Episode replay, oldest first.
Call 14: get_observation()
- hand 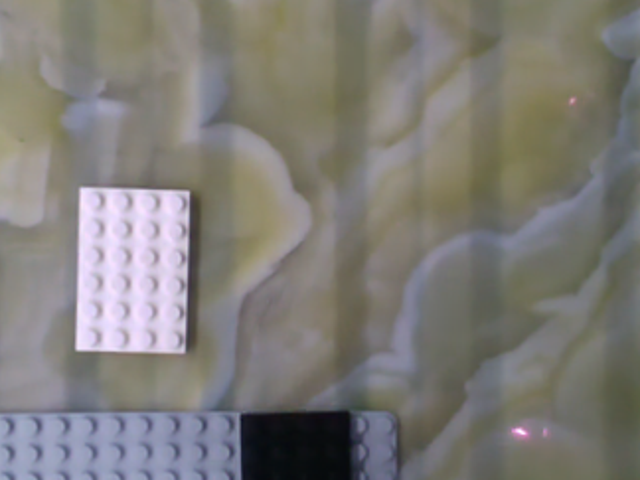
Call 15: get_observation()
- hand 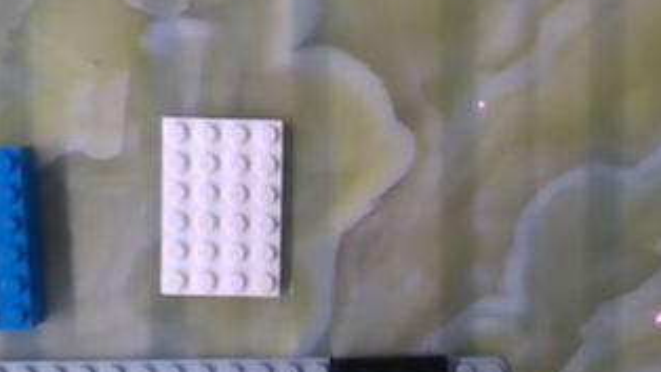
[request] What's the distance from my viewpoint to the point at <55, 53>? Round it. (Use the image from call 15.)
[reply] The camera is separated from the point at <55, 53> by 26 centimeters.
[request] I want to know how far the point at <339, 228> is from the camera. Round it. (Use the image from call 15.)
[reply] From the lens, the point at <339, 228> is about 26 centimeters away.
